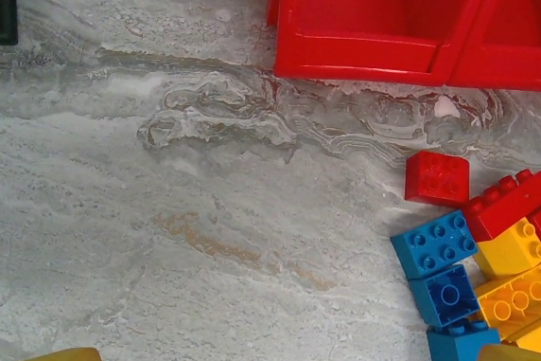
Camera-to-orange-yellow brick at pixel <515, 251> range in metres? It's roughly 0.248 m from the lens.
Camera-to-red lego at pixel <438, 177> range in metres? It's roughly 0.253 m from the lens.
Camera-to-blue lego at pixel <442, 242> range in metres? It's roughly 0.247 m from the lens.
Camera-to-blue brick at pixel <444, 296> range in metres? It's roughly 0.248 m from the lens.
